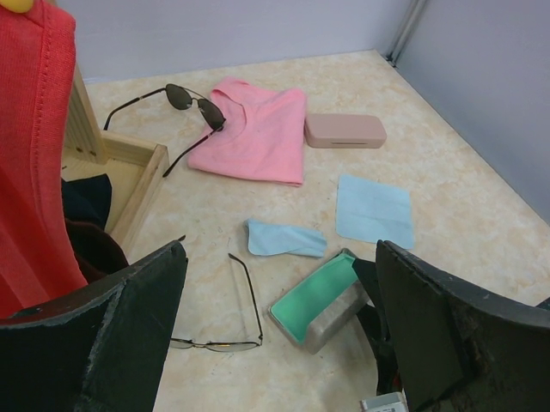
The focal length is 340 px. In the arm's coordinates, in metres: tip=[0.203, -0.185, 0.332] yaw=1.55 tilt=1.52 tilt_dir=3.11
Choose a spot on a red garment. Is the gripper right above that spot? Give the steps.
Red garment: at (27, 133)
Going straight down, the gripper lands at: (233, 379)
Offset right in the image ≈ -0.094 m
Offset up in the image ≈ 0.012 m
Image right, in the arm's axes = (cos(yaw), sin(yaw)) = (cos(1.55), sin(1.55)) = (0.021, 1.000)
Image up, in the arm's axes = (-sin(yaw), cos(yaw)) = (-1.000, 0.021)
Move = offset right × image right + offset up × image up = -0.094 × (0.021, 1.000) + 0.012 × (-1.000, 0.021) = (-0.014, -0.094) m
New position = tip + move = (0.203, -0.185) + (-0.014, -0.094) = (0.189, -0.279) m
Distance to move = √((-0.014)² + (-0.094)²) = 0.095 m
Lined up (within 0.02 m)? 0.095 ≥ 0.02, so no
